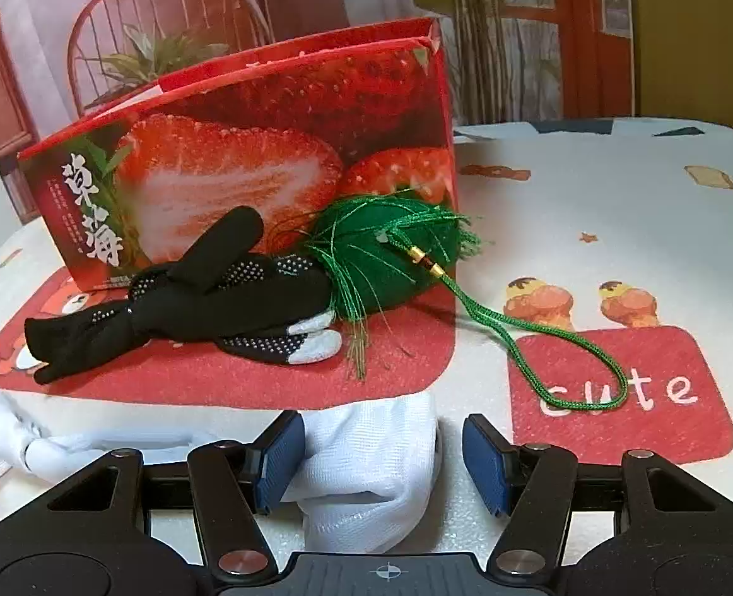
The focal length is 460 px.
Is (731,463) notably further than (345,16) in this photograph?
No

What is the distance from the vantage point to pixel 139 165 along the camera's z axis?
0.887 ft

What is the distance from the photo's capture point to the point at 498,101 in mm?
615

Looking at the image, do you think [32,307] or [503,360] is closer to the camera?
[503,360]

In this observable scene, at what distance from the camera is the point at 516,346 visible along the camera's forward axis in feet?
0.68

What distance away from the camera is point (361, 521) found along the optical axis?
0.12 metres

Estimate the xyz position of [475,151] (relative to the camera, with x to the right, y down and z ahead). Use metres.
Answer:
(0.103, -0.139, 0.427)

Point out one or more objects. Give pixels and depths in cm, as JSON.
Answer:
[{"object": "green tasselled pouch", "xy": [398, 251], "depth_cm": 22.3}]

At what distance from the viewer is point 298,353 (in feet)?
0.77

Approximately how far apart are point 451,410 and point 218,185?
0.19 m

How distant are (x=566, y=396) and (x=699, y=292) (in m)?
0.11

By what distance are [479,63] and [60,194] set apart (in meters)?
0.54

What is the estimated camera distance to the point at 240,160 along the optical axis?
0.26 m

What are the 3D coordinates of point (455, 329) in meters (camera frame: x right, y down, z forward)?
(0.044, 0.016, 0.232)

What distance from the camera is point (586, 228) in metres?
0.28

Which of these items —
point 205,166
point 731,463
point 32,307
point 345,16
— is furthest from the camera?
point 345,16

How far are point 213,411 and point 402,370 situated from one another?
0.09 meters

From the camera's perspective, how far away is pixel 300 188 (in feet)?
0.88
